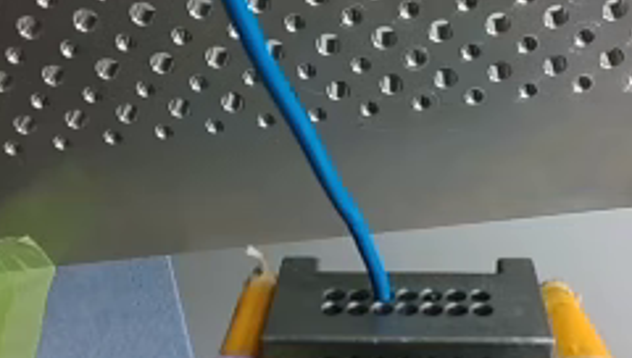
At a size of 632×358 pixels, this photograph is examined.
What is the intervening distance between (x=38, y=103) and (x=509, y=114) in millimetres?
177

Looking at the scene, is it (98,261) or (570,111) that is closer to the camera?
(570,111)

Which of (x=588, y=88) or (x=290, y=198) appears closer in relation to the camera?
(x=588, y=88)

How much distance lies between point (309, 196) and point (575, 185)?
11.1 centimetres

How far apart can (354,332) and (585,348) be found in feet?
0.11

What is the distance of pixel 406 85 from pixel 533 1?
0.06 metres

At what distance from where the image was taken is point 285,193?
13.07 inches

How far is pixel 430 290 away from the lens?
0.12 m

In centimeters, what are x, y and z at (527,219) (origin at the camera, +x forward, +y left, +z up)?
(33.3, -9.1, -1.8)

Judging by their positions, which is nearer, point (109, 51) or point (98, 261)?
point (109, 51)

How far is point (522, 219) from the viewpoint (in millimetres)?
334

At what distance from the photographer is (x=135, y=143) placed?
12.54 inches

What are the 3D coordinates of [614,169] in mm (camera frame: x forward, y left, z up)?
(312, -121, 4)

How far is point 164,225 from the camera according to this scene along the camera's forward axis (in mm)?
349

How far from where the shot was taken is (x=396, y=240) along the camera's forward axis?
36.7 cm

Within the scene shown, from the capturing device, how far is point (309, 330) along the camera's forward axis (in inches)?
4.42

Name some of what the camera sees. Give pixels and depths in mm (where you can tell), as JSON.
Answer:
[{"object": "long thin blue cable", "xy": [272, 75]}, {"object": "dark grey block connector", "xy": [409, 306], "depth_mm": 117}]

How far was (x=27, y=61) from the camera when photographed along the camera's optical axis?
0.972 feet
